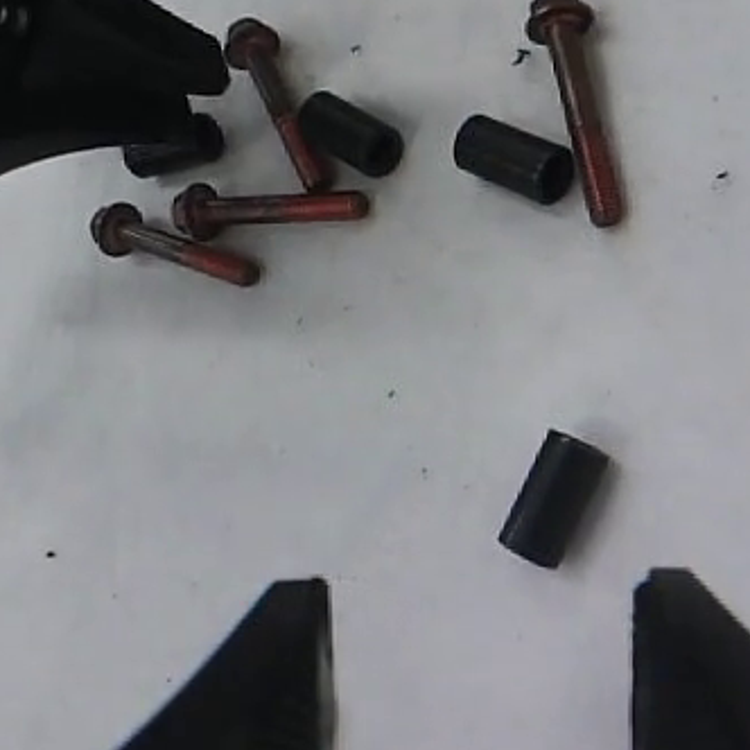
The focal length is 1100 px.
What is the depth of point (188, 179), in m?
0.413
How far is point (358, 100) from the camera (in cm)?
38.1
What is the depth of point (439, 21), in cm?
37.2
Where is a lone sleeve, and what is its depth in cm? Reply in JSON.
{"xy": [552, 498], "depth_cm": 29.1}
